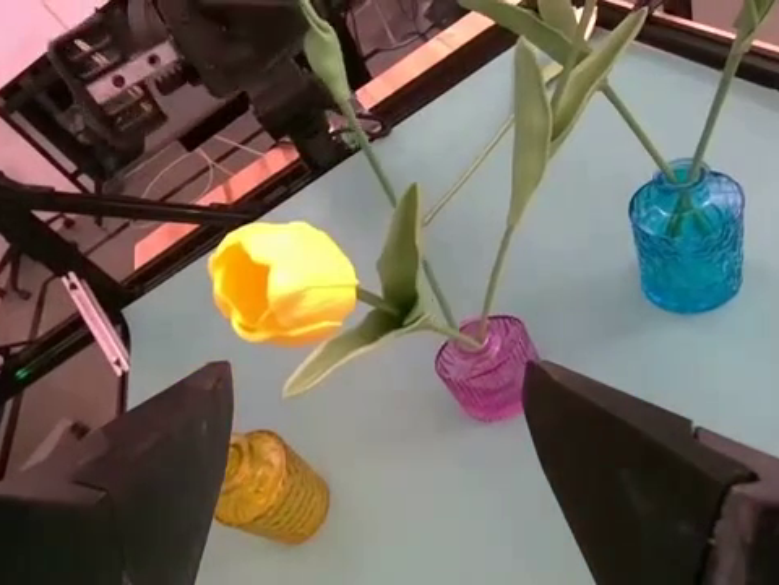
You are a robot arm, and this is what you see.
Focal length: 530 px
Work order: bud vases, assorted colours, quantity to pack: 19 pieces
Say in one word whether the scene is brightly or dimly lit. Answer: Brightly
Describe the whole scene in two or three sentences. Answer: Three small textured vases in yellow, pink and blue stand on a pale blue-green tabletop, seen between two dark gripper fingers. Green stems with leaves rise from the pink and blue vases, and a yellow tulip bloom leans out to the left. Black equipment and frame parts are visible beyond the table's edge.
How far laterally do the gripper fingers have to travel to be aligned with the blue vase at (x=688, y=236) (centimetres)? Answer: 21cm to the right
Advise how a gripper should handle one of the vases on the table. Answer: Grip gently and keep it upright.
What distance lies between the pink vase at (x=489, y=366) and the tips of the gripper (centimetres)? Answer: 26cm
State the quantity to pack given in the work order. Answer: 19 pieces
